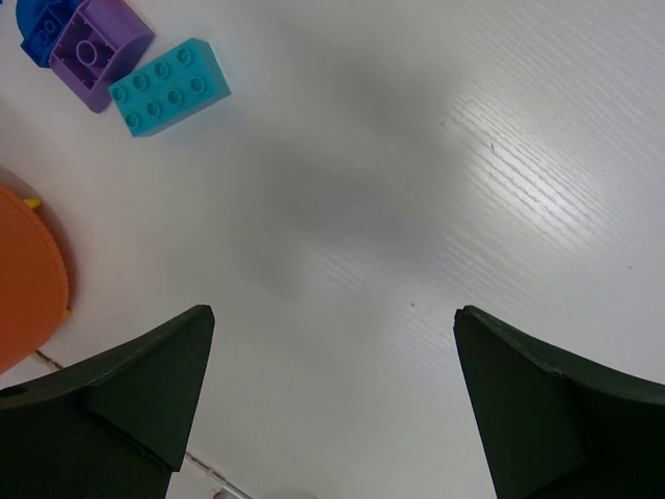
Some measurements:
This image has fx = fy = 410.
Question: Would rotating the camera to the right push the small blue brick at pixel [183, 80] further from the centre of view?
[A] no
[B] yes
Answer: B

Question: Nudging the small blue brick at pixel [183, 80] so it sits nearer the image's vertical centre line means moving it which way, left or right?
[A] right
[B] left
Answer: A

